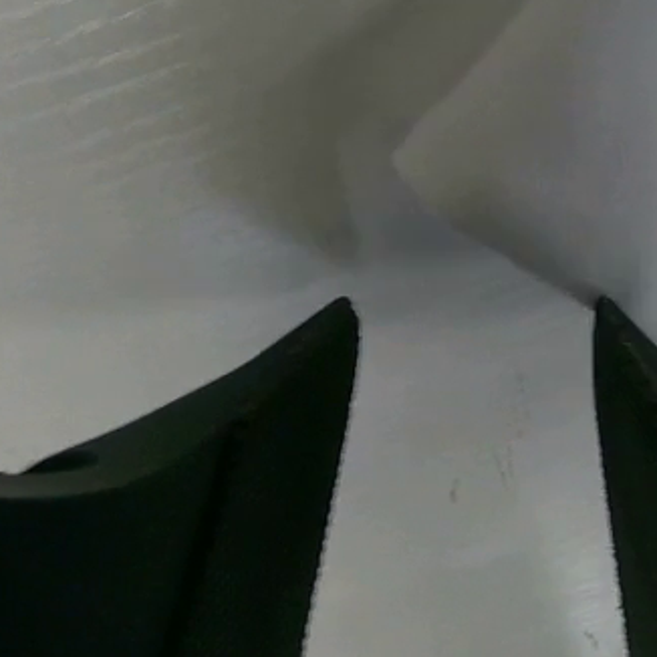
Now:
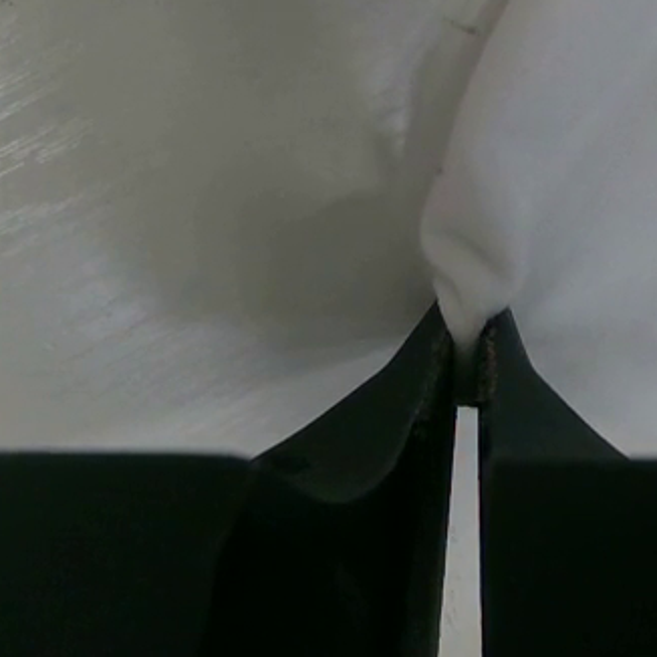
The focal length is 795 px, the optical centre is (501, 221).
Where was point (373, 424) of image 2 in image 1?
on the gripper
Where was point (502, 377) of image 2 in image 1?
on the gripper
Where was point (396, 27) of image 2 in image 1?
out of view
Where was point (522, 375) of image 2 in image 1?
on the gripper
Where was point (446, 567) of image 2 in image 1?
on the gripper
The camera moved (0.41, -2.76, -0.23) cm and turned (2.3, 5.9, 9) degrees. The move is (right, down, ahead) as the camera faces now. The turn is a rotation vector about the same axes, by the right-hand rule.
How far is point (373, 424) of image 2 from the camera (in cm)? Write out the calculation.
In image 1: it moves with the camera, so can't triangulate
Depth ≈ 8.6 cm
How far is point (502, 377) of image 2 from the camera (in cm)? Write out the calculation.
In image 1: it moves with the camera, so can't triangulate
Depth ≈ 10.1 cm
